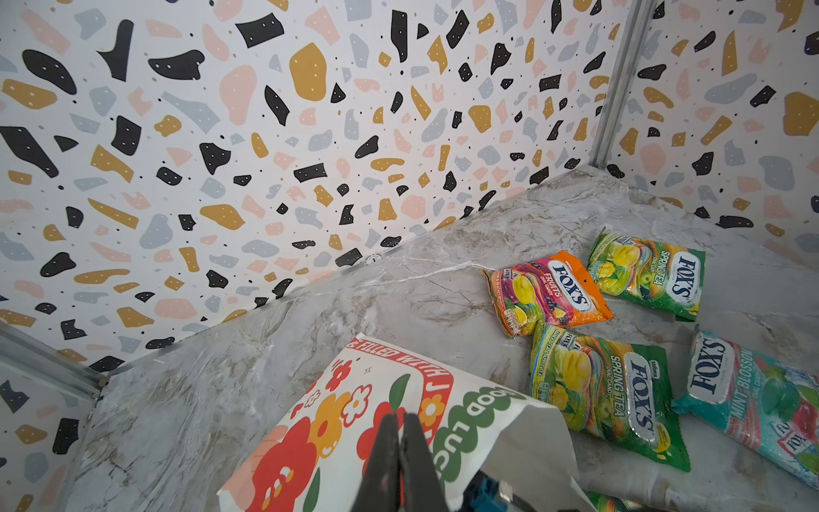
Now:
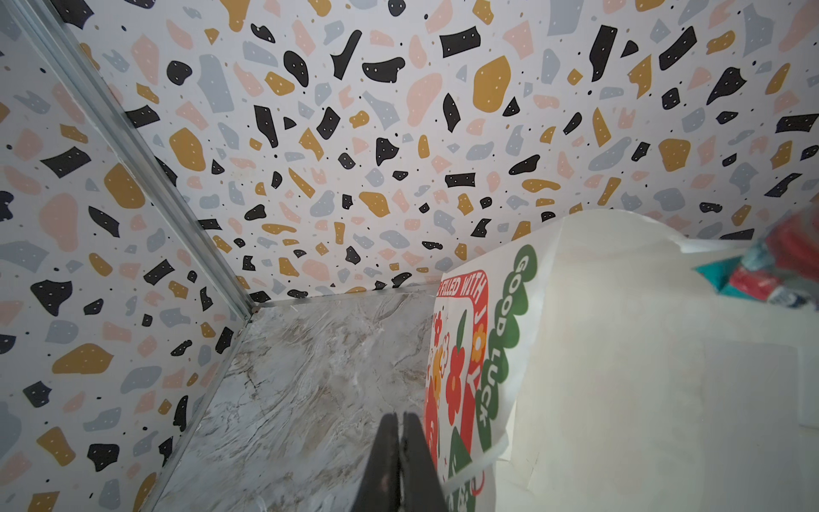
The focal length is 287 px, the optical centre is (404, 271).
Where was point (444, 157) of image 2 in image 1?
[285, 153]
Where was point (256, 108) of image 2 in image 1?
[4, 129]
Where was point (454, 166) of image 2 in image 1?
[300, 160]
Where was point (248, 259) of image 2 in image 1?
[70, 324]
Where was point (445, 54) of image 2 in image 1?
[249, 44]
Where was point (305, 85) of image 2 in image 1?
[72, 92]
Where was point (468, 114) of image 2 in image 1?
[295, 105]
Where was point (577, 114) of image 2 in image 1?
[398, 93]
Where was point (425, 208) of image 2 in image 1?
[283, 208]
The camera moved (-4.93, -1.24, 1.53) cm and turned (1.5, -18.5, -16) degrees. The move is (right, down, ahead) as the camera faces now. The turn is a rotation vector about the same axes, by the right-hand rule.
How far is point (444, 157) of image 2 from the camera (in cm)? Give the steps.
Same point in image 1: (285, 153)
Lens distortion: small, but non-square pixels can throw off triangulation
Depth by eye ≈ 48.5 cm
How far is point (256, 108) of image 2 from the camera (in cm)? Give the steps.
Same point in image 1: (4, 129)
Lens distortion: small, but non-square pixels can throw off triangulation
Depth by eye ≈ 44.4 cm
